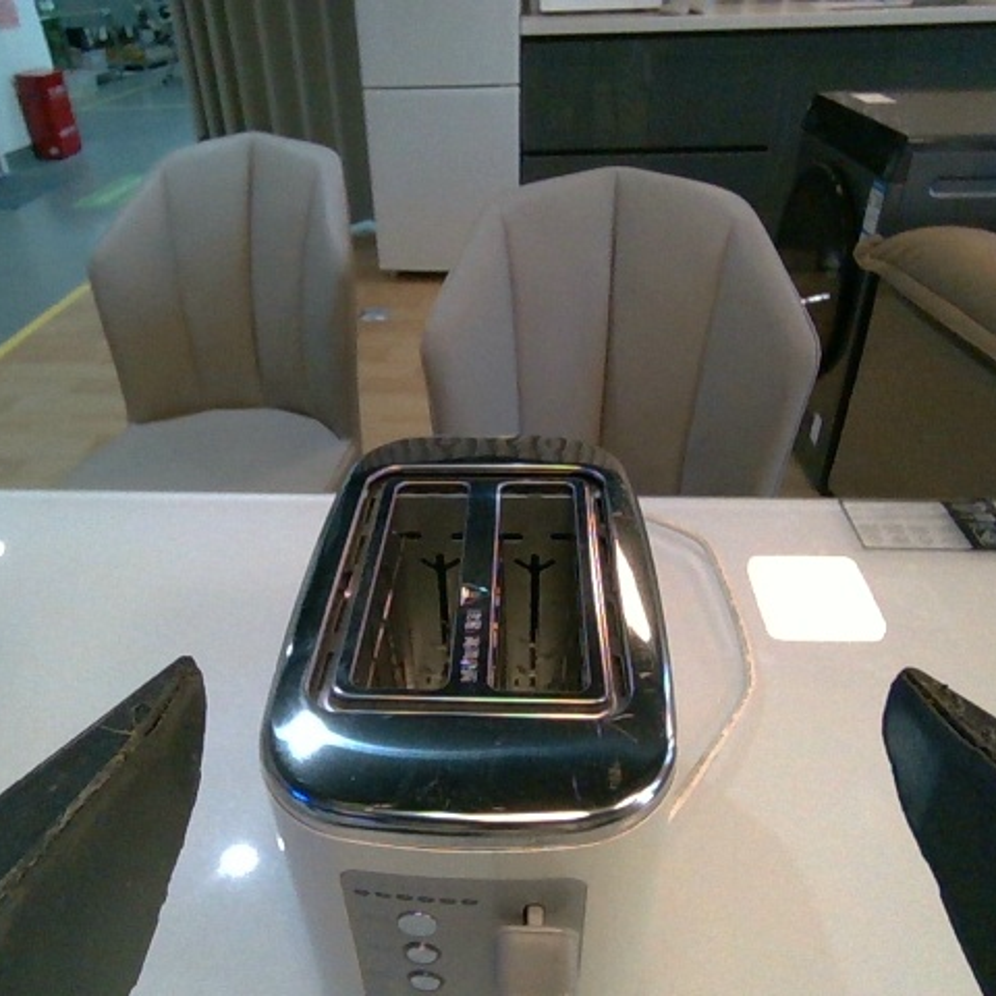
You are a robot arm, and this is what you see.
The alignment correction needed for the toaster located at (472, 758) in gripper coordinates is 10 millimeters to the left and 144 millimeters down.
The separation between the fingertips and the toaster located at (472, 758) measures 191 millimeters.
